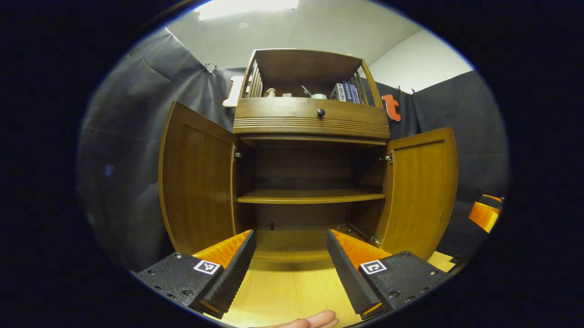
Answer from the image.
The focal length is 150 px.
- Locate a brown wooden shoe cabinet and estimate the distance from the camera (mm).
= (x=310, y=120), 423 millimetres
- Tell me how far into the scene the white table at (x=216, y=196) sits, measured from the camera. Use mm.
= white table not found
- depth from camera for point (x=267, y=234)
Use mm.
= 690
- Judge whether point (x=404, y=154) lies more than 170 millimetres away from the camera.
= yes
